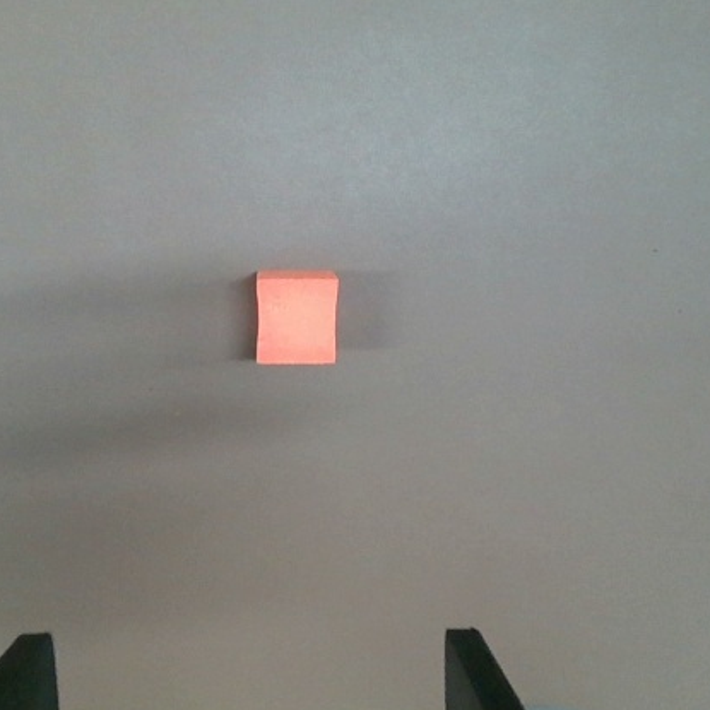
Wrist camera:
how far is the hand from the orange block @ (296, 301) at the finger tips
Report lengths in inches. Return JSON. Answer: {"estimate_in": 13.9}
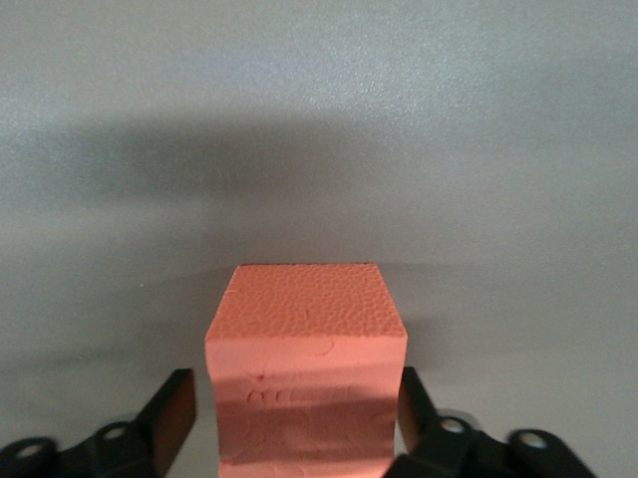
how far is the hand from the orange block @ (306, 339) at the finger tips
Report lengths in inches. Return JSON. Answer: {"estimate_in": 2.3}
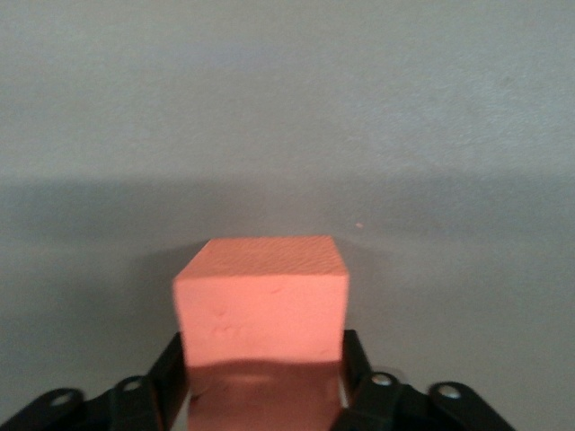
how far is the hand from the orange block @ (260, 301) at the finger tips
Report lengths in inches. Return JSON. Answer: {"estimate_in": 2.1}
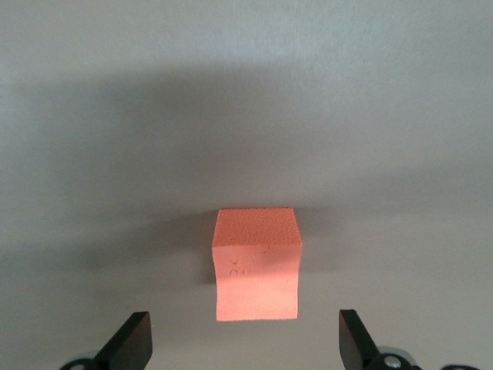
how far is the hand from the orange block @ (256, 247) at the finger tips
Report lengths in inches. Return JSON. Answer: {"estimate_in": 2.0}
